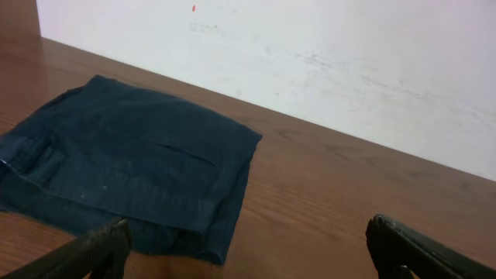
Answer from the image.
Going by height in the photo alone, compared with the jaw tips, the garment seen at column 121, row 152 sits higher.
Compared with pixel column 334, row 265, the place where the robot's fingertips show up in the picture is higher.
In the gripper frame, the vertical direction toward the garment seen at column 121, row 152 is down.
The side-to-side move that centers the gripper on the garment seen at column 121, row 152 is 14.3 cm left.
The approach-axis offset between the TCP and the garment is 17.5 cm.
